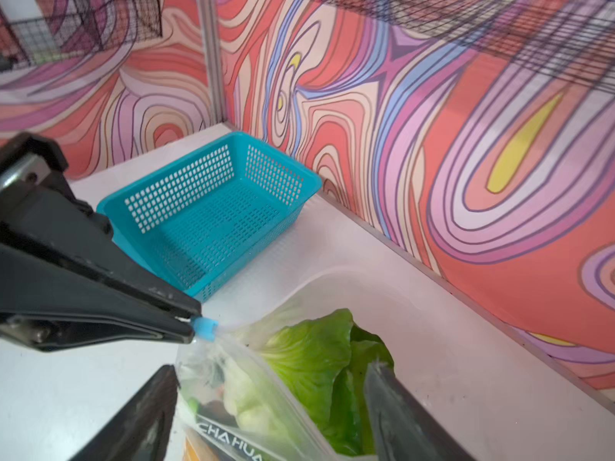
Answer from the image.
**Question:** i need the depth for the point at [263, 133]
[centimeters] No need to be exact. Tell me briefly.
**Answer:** The point at [263, 133] is at a depth of 76cm.

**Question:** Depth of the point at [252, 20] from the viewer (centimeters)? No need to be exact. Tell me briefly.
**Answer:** The distance from the camera to the point at [252, 20] is 60cm.

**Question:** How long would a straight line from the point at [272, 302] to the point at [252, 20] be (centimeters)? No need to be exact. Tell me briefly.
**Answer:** Going straight from the point at [272, 302] to the point at [252, 20] covers 61cm.

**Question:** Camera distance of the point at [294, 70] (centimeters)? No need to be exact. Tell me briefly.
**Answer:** In camera coordinates, the point at [294, 70] has a depth of 59cm.

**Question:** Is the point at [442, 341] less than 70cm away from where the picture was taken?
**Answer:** Yes.

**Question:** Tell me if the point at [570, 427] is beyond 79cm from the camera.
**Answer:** No.

